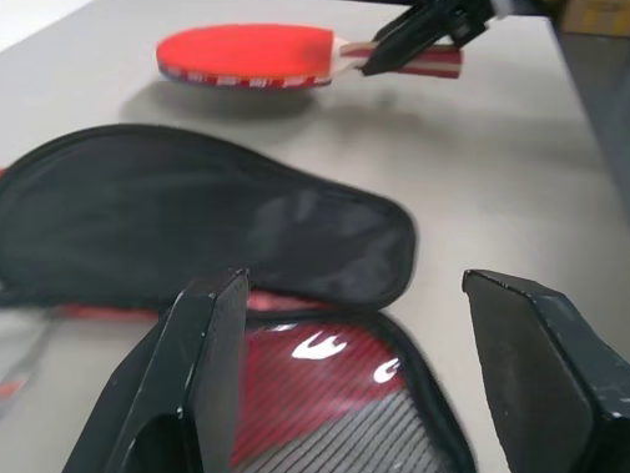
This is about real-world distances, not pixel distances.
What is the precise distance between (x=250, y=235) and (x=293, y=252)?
30 millimetres

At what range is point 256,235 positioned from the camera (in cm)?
29.2

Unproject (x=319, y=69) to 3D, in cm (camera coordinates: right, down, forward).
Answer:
(0.4, -13.5, 40.2)

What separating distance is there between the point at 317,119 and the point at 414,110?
0.274 ft

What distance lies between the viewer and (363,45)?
15.37 inches

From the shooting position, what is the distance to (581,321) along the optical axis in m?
0.072

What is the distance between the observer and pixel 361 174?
0.352m

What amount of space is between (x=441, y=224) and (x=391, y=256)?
5.4cm

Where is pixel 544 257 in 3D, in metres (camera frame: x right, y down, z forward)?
(0.135, 0.012, 0.291)

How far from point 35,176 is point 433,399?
0.939 feet

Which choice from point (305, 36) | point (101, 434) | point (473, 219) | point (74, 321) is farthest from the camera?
point (305, 36)

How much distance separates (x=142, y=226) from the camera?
29.4 centimetres

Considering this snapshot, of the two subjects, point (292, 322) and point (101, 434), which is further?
point (292, 322)

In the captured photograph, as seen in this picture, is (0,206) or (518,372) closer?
(518,372)

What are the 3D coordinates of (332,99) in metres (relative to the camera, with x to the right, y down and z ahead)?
(0.015, -0.121, 0.438)

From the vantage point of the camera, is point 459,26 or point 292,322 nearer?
point 292,322

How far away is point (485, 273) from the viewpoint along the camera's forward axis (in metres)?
0.099

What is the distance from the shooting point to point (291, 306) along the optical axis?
24.3 cm

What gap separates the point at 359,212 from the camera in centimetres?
30.8

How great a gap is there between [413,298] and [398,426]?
2.94 inches

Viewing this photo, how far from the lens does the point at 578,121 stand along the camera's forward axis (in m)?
0.411

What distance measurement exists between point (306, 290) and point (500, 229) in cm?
13.8

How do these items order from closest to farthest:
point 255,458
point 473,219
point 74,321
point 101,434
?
point 101,434, point 255,458, point 74,321, point 473,219
